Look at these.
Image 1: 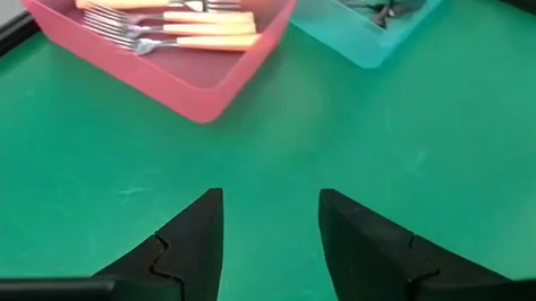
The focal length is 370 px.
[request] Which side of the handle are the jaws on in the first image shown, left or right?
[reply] right
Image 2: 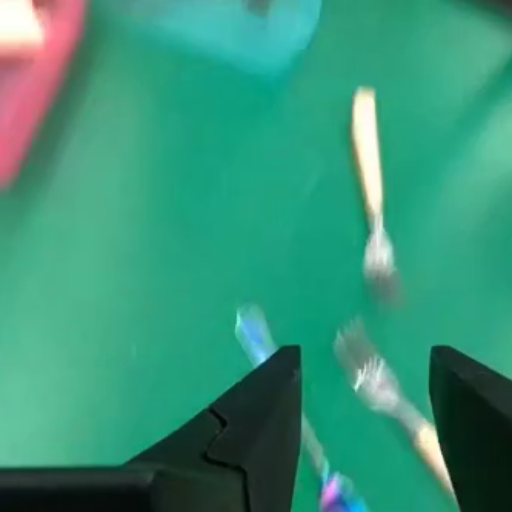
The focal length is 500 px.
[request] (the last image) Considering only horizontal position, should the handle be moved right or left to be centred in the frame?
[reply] left
